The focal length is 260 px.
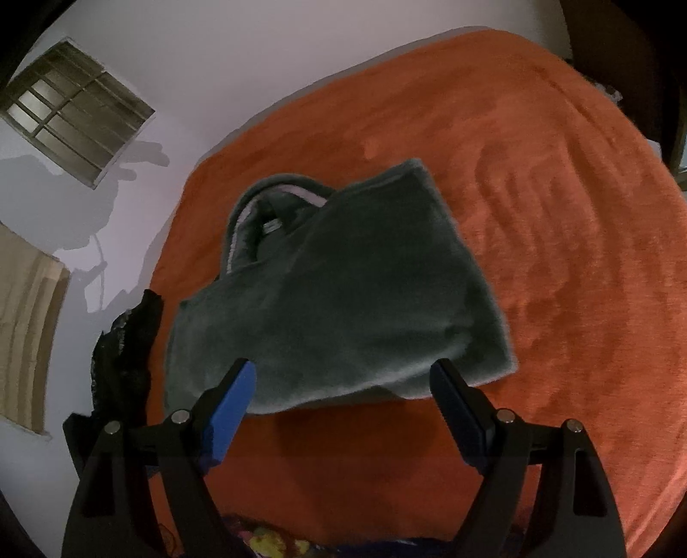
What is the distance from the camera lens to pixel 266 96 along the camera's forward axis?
0.903 meters

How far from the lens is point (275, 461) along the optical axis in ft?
1.014

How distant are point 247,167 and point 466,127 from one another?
2.106 feet

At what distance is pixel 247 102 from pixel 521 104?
1.086m

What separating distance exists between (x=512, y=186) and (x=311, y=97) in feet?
2.367

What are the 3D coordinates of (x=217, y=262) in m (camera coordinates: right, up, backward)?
(-0.317, 0.066, -0.614)

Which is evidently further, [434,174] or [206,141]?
[206,141]

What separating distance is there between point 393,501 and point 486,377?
17.0 cm

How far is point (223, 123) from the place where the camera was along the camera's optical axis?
100.2 centimetres

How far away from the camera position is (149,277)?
2.831ft

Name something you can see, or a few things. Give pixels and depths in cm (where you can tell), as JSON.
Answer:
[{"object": "bed", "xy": [558, 215], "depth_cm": 24.8}, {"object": "dark cloth", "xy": [125, 344], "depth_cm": 59.5}, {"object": "wall", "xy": [241, 56]}]

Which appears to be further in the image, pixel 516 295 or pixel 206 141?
pixel 206 141

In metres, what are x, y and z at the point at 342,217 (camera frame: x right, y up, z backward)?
(0.000, 0.093, -0.338)

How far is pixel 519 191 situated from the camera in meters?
0.293

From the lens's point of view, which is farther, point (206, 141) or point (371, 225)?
point (206, 141)

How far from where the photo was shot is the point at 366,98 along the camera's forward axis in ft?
1.839

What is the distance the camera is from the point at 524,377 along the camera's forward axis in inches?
8.71

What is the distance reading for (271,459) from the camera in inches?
12.34
